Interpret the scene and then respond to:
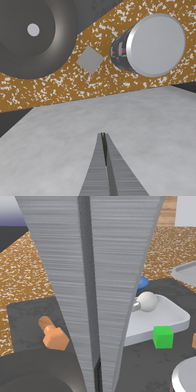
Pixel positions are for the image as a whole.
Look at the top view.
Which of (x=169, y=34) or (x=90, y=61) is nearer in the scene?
(x=169, y=34)

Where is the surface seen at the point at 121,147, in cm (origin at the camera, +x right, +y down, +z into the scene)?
(6.1, 12.9, 36.6)

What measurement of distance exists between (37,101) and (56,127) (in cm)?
27.6

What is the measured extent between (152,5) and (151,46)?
15.3 cm

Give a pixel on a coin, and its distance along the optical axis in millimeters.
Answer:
(33, 30), 238 millimeters

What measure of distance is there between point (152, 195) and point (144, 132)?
200mm

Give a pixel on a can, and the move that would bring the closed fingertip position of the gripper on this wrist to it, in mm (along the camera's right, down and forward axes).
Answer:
(150, 46), offset (51, -92, 30)

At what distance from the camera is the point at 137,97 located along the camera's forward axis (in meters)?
0.74

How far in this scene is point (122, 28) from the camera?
0.26 metres

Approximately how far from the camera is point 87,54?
0.753 ft

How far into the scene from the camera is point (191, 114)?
0.48 metres

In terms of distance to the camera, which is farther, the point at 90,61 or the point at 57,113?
the point at 57,113

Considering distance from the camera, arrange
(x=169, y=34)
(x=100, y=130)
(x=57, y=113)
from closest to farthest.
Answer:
(x=169, y=34) < (x=100, y=130) < (x=57, y=113)

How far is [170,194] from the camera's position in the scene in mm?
232

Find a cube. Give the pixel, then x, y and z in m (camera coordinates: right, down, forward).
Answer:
(90, 60), at (-0.013, -0.063, 0.232)

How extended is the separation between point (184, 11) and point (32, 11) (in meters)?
0.27

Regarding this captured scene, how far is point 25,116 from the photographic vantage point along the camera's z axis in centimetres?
70.1

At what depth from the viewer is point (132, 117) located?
520 mm

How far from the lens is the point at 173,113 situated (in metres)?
0.51

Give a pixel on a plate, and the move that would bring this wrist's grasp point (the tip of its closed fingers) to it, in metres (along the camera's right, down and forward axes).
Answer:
(13,39), offset (-0.155, -0.142, 0.122)

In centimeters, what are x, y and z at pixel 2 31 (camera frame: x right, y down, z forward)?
(-16.8, -11.6, 23.7)
